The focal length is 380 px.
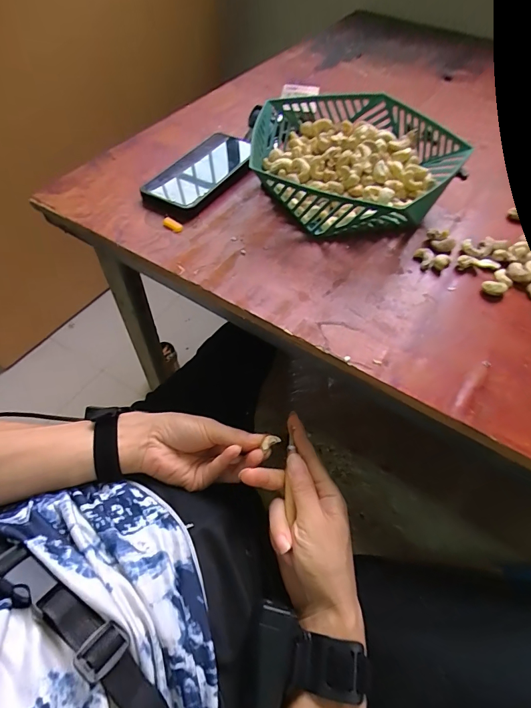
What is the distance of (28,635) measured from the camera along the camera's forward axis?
0.243 meters

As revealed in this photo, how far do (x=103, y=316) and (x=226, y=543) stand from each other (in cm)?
82.5

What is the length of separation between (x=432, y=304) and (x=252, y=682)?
34.3 centimetres

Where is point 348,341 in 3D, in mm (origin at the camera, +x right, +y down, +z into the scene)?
(73, -11, 338)

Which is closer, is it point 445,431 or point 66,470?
point 66,470

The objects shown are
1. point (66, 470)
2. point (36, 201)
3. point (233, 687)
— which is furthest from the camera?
point (36, 201)

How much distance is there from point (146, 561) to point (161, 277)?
0.268 m

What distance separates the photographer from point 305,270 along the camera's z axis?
38.7 centimetres

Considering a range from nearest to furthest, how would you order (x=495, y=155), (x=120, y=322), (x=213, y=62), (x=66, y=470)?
(x=66, y=470) → (x=495, y=155) → (x=213, y=62) → (x=120, y=322)

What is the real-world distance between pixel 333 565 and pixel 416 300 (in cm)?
24.7

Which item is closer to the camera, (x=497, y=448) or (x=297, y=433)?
(x=497, y=448)

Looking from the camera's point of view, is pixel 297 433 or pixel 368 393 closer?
pixel 297 433

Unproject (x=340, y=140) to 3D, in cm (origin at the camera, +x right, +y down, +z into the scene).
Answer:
(8.4, -24.1, 42.8)

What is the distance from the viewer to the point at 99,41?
503mm

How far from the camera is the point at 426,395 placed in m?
0.311

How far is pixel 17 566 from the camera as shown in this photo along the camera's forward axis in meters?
0.265

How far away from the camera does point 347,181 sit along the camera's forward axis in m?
0.413

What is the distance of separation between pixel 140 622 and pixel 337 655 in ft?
0.470

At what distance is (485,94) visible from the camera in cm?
57.6

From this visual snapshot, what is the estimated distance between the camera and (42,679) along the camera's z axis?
8.96 inches

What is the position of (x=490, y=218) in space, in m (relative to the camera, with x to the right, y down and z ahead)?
(0.257, -0.155, 0.435)

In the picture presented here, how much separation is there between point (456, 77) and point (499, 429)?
60.3 cm

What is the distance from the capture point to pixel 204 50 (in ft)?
2.399
